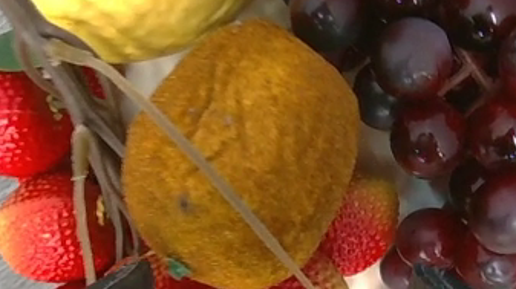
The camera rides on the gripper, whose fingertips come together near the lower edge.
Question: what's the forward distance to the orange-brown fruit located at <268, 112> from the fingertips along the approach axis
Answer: 1in

